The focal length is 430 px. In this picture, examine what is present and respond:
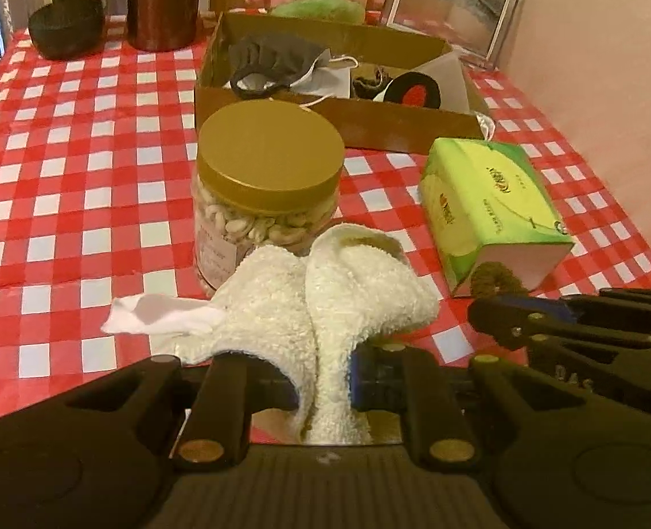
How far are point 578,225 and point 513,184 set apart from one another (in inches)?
7.44

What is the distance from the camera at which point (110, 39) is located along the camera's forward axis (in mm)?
543

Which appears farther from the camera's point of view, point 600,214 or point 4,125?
point 600,214

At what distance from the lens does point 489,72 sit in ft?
2.146

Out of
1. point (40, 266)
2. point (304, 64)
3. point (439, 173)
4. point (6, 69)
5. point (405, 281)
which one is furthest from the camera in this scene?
point (6, 69)

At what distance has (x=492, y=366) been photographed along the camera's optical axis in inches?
3.57

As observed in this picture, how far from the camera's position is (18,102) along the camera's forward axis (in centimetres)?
42.3

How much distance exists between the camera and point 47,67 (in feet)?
1.553

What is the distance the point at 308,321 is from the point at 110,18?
739 mm

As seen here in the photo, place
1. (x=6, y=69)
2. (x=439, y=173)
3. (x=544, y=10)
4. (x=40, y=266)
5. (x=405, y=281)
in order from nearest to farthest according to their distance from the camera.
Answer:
(x=405, y=281) < (x=40, y=266) < (x=439, y=173) < (x=6, y=69) < (x=544, y=10)

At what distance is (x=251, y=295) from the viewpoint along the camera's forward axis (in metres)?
0.135

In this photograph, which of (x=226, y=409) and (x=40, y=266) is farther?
(x=40, y=266)

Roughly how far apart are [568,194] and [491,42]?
317 mm

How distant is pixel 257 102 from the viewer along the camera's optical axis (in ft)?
0.905

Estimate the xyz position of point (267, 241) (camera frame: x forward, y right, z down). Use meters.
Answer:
(0.261, -0.036, -0.014)

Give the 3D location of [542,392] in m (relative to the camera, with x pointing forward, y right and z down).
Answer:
(0.079, 0.046, 0.028)

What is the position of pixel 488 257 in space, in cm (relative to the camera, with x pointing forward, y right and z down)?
(32.1, 12.9, -0.4)

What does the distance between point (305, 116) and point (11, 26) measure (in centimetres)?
164.6

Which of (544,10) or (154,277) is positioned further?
(544,10)

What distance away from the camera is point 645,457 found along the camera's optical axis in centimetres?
5.0

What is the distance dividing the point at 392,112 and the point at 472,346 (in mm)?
252

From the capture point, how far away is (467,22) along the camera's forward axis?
0.615 m

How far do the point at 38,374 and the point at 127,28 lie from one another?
522mm
